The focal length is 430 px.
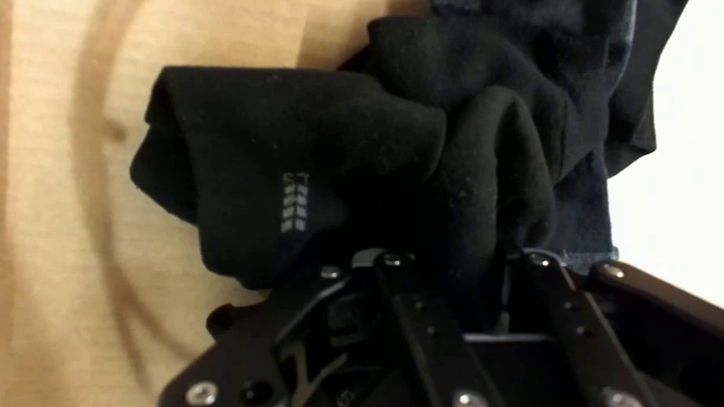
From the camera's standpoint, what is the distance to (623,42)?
0.502 feet

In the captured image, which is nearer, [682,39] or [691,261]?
[682,39]

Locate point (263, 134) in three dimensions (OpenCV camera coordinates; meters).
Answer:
(-0.028, -0.019, 0.122)

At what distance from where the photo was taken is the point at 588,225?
165 millimetres

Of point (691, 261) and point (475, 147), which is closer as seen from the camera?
point (475, 147)

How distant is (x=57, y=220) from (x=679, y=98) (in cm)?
27.9

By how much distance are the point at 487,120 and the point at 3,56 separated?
17.3 centimetres

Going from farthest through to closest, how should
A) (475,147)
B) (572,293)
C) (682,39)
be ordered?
(682,39) > (475,147) > (572,293)

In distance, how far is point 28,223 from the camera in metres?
0.169

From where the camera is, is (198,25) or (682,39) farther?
(682,39)

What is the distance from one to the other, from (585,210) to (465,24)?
0.083 meters

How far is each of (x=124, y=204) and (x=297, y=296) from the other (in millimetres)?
103

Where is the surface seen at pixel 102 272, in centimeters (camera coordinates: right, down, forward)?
(-10.5, 2.8, 17.6)

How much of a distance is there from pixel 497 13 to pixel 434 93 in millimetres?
47

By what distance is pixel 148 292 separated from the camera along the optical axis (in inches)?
7.10

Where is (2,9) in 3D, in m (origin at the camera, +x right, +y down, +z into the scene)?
(-0.129, -0.070, 0.156)

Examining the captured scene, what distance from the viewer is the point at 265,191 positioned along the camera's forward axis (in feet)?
0.412

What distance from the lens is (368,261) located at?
0.136 m

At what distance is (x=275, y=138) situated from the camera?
122mm

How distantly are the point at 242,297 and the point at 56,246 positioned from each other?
2.92 inches

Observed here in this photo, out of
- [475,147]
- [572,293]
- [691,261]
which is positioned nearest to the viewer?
[572,293]

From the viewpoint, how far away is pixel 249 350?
0.092 metres

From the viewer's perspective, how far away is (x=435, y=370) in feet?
0.252
